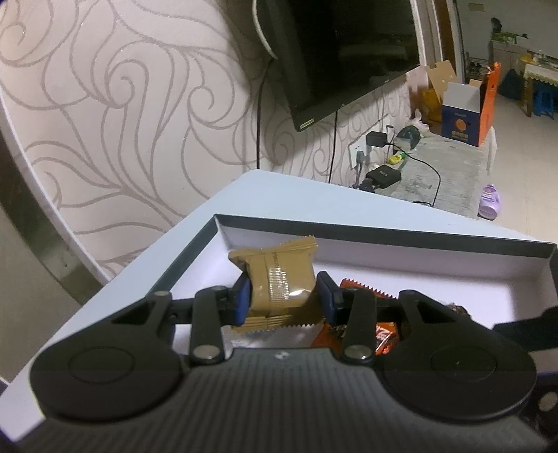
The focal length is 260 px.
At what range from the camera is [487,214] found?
117.4 centimetres

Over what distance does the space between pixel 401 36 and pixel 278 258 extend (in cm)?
102.9

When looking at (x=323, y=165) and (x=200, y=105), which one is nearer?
(x=200, y=105)

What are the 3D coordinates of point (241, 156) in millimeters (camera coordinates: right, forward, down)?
(-83, 509, -119)

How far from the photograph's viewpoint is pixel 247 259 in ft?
0.497

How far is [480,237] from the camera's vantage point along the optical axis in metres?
0.138

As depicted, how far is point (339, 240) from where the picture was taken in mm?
193

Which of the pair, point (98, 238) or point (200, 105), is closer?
point (98, 238)

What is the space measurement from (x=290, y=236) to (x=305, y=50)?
408 mm

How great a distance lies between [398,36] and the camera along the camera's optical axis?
71.2 centimetres

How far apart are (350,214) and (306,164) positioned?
0.422m

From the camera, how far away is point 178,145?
16.06 inches

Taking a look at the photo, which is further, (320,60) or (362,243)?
(320,60)

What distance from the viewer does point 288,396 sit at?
43mm

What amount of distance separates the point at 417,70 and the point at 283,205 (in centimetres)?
136.8

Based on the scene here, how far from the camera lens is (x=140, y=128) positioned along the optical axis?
349 millimetres

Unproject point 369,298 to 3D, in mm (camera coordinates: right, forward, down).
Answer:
(35, 97, 33)
